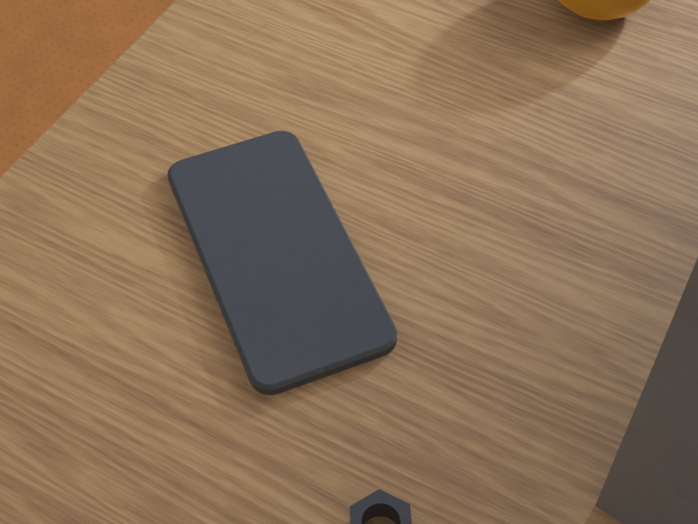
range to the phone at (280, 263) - 21.1 in
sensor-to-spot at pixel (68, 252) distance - 21.8 in
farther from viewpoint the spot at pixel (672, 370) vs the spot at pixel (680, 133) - the spot at pixel (680, 133)
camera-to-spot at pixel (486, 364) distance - 20.1 in
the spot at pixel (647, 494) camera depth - 17.0 in
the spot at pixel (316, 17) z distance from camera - 25.9 in
